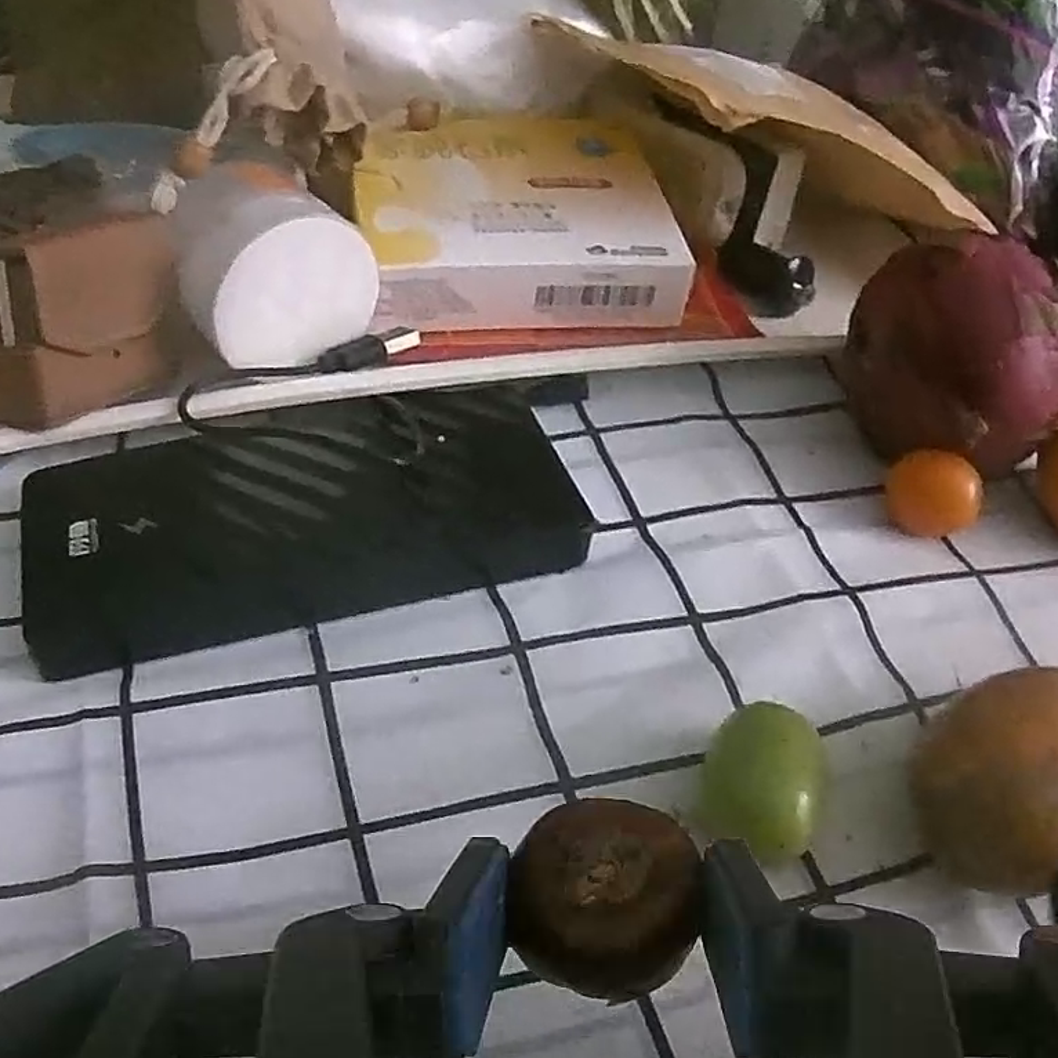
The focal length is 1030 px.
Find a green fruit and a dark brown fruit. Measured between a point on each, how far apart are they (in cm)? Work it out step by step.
Green fruit: at (761, 782), depth ≈ 20.8 cm
Dark brown fruit: at (605, 913), depth ≈ 13.9 cm
Difference in the image plane ≈ 3.3 cm
Depth difference = 20.8 - 13.9 = 6.9 cm
Total distance = √(difference in the image plane² + depth difference²) = √(3.3² + 6.9²) = 7.6 cm
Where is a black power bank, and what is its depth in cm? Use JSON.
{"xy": [296, 532], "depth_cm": 25.0}
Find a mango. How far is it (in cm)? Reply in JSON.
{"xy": [1032, 778], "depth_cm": 20.1}
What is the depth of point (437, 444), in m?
0.278
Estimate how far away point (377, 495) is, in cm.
26.3
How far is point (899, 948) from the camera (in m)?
0.094
